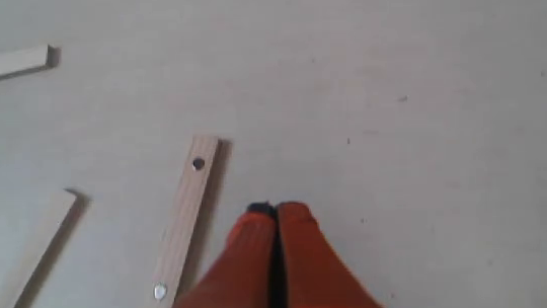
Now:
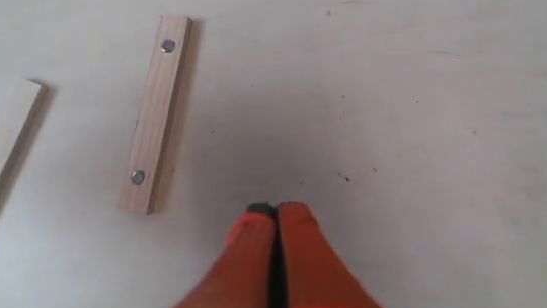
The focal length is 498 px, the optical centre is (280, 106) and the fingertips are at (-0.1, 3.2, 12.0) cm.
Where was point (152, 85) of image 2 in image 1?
[181, 200]
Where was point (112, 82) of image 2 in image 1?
[143, 195]
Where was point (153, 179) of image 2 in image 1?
[176, 292]
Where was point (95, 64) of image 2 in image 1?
[129, 177]
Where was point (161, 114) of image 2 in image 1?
[187, 228]
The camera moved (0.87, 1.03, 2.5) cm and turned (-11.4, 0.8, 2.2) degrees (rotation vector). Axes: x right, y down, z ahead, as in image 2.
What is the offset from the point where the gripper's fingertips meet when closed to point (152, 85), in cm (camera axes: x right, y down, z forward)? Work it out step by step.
Same point in image 1: (181, 200)
Lens distortion: small
Without the rotation = (181, 200) rotated by (11.4, -0.8, -2.2) degrees = (177, 104)
Shift in x = 177 - 152 = 25 px
Pixels from centre = 177 - 280 = -103 px
Depth = (focal length · move right - pixels from centre · move ahead) / shift = (498 · 0.87 - (-103) · 2.5) / 25 = (433.26 - (-257.5)) / 25 = 690.76 / 25 = 27.6 cm
Right of the camera = (x - centre x) · depth / focal length = (152 - 280) · 27.6 / 498 = -7.1 cm
Down from the camera = (y - centre y) · depth / focal length = (85 - 106) · 27.6 / 498 = -1.2 cm
Offset = (right, down, depth) - fingertips = (-7.1, -1.2, 27.6) - (-0.1, 3.2, 12.0) = (-7.0, -4.4, 15.6) cm
Between the fingers? no
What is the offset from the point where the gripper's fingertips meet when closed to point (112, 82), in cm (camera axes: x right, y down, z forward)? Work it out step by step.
Same point in image 1: (143, 195)
Lens distortion: small
Without the rotation = (143, 195) rotated by (11.4, -0.8, -2.2) degrees = (139, 100)
Shift in x = 139 - 112 = 27 px
Pixels from centre = 139 - 280 = -141 px
Depth = (focal length · move right - pixels from centre · move ahead) / shift = (498 · 0.87 - (-141) · 2.5) / 27 = (433.26 - (-352.5)) / 27 = 785.76 / 27 = 29.1 cm
Right of the camera = (x - centre x) · depth / focal length = (112 - 280) · 29.1 / 498 = -9.8 cm
Down from the camera = (y - centre y) · depth / focal length = (82 - 106) · 29.1 / 498 = -1.4 cm
Offset = (right, down, depth) - fingertips = (-9.8, -1.4, 29.1) - (-0.1, 3.2, 12.0) = (-9.7, -4.6, 17.1) cm
Between the fingers? no
